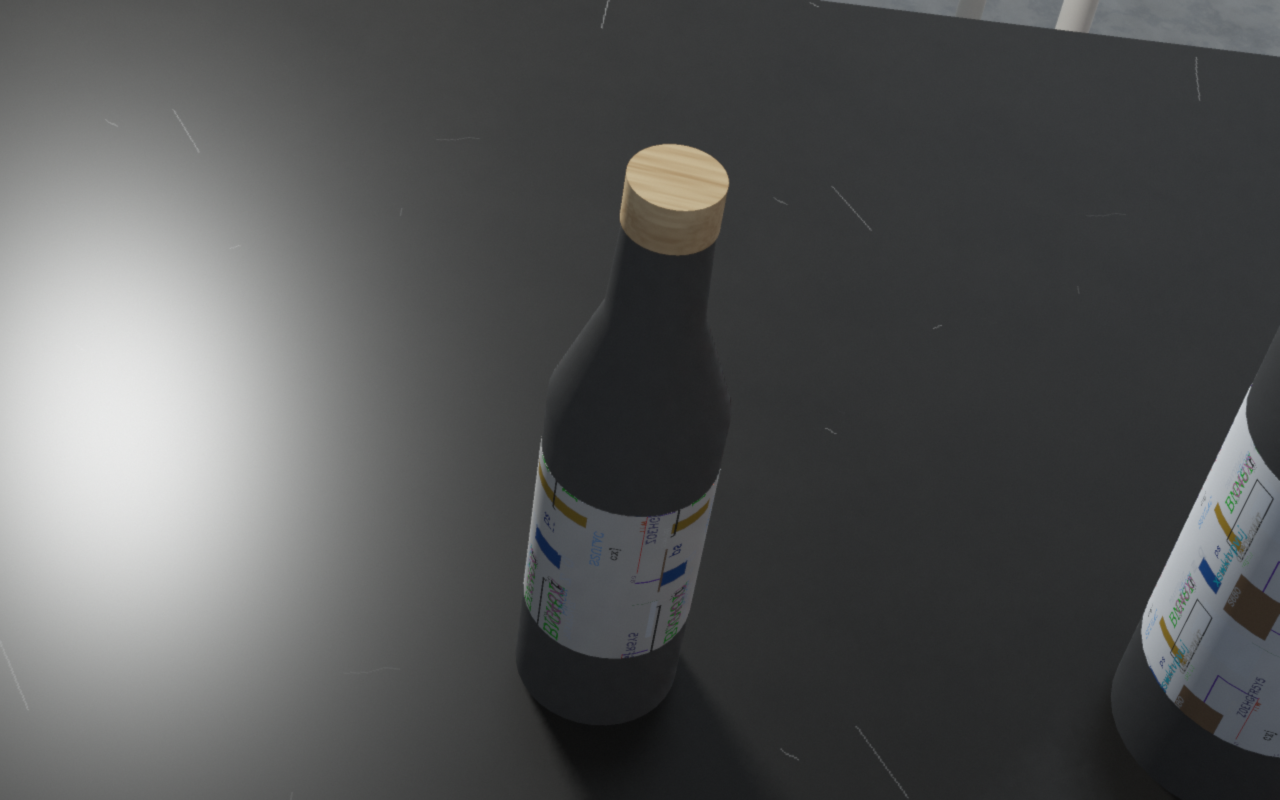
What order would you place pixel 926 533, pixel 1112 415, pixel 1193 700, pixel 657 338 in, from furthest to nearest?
1. pixel 1112 415
2. pixel 926 533
3. pixel 1193 700
4. pixel 657 338

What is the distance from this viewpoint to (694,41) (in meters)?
1.032

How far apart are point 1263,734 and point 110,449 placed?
44.4cm

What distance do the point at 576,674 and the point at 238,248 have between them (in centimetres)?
28.2

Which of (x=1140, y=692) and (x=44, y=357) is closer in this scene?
(x=1140, y=692)

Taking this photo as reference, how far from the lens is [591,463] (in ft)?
2.088

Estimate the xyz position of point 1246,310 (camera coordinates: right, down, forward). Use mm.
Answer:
(280, -41, 935)

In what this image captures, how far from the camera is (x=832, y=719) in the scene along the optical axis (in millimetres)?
744

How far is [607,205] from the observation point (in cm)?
93.3

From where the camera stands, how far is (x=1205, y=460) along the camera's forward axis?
86.3 cm

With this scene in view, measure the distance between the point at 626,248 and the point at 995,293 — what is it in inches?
14.38

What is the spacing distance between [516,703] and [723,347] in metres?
0.211

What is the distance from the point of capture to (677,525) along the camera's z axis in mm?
659

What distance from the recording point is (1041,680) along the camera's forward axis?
76.9 cm

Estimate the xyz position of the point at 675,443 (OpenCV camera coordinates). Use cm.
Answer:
(1.1, 1.4, 63.1)

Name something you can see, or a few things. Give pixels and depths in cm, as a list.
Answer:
- bottle [630, 458]: 63.1 cm

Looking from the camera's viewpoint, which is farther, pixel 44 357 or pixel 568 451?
pixel 44 357

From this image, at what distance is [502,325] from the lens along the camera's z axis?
2.852 ft
